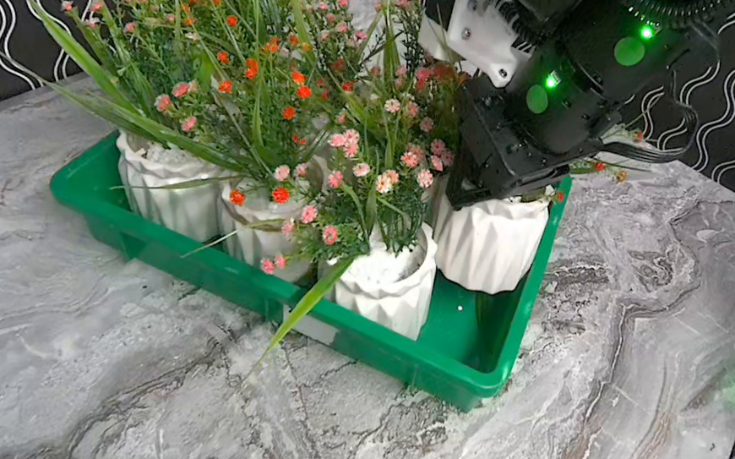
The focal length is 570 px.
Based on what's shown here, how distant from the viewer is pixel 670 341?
18.94 inches

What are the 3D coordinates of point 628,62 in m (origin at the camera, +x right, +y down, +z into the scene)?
(0.140, -0.084, 0.280)

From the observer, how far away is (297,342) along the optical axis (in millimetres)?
472

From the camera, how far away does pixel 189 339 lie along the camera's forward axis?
18.59 inches

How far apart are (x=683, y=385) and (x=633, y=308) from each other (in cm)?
7.9

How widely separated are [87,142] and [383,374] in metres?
0.365

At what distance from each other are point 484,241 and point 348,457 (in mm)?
172

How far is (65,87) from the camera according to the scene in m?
0.667

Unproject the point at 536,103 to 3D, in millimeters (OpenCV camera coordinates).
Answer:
(102, -71, 325)

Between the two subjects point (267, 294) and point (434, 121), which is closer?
point (434, 121)

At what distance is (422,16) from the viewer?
37.5cm

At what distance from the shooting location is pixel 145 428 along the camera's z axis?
1.401ft

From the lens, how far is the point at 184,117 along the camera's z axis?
1.386ft

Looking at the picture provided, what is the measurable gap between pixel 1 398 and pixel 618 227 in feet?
1.754

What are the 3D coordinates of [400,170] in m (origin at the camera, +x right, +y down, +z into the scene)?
(0.025, -0.039, 0.393)

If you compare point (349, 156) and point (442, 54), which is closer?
point (442, 54)

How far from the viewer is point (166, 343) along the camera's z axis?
469 millimetres

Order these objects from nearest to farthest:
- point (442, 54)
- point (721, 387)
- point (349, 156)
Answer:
point (442, 54) → point (349, 156) → point (721, 387)

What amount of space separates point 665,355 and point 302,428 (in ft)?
1.034

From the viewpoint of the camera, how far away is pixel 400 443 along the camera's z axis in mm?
419

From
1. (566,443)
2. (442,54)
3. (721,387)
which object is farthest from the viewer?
(721,387)

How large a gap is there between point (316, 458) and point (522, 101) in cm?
26.7

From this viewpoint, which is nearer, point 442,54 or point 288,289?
point 442,54
